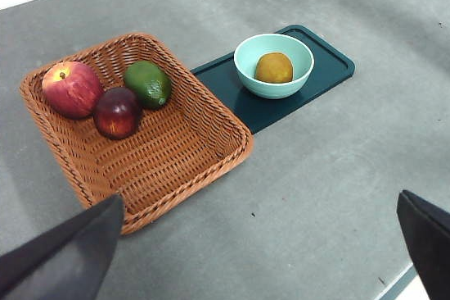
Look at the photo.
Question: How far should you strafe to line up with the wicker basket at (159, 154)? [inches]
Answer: Left: 5.4 inches

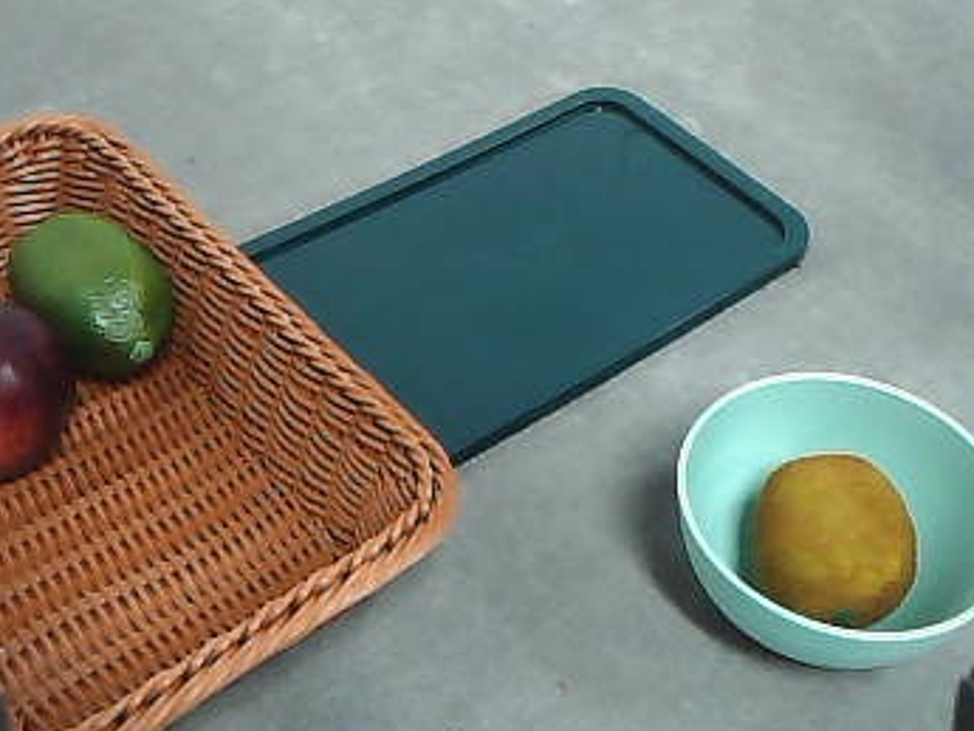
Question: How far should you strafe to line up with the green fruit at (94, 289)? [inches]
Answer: Left: 6.1 inches

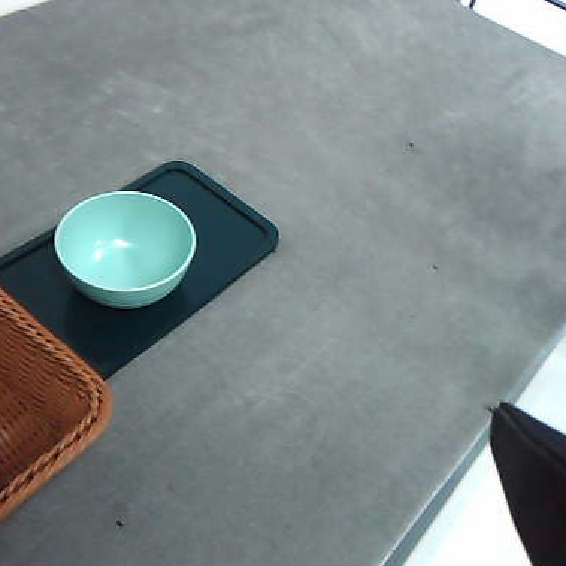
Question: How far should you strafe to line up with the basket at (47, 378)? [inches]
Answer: Left: 5.9 inches

